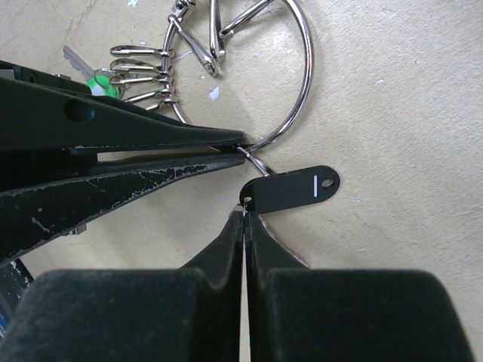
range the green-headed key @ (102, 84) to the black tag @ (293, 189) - 13.4 cm
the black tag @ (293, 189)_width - 1.9 cm
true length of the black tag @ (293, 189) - 5.0 cm
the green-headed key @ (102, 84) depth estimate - 18.1 cm
